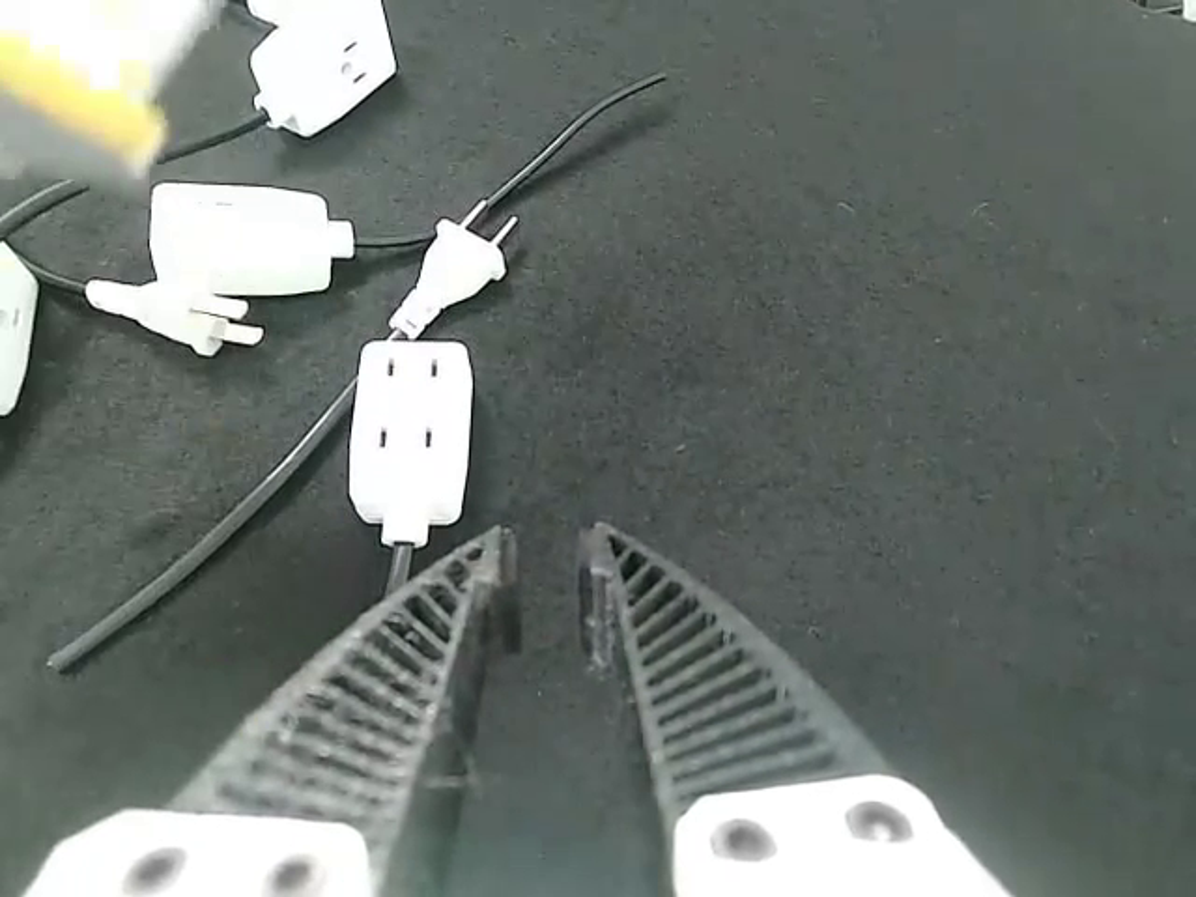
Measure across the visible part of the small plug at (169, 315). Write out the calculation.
Physical span ≈ 5.5 cm
Opposite edges: (86, 296), (262, 337)
Span in pixels = √((262 - 86)² + (337 - 296)²) = 181 px
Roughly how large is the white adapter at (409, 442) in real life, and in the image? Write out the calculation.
Physical span ≈ 5.5 cm
Opposite edges: (404, 542), (415, 342)
Span in pixels = √((415 - 404)² + (542 - 342)²) = 200 px
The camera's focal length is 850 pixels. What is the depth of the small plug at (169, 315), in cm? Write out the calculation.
Depth = focal length × physical span / span in pixels = 850 × 5.5 / 181 = 25.8 cm
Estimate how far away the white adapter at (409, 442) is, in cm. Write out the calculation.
Depth = focal length × physical span / span in pixels = 850 × 5.5 / 200 = 23.4 cm
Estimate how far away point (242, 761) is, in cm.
8.5
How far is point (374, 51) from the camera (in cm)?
29.9
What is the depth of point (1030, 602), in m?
0.230
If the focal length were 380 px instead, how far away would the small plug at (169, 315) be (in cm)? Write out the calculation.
Depth = focal length × physical span / span in pixels = 380 × 5.5 / 181 = 11.5 cm
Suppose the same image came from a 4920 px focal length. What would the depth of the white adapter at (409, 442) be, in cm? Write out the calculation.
Depth = focal length × physical span / span in pixels = 4920 × 5.5 / 200 = 135.3 cm
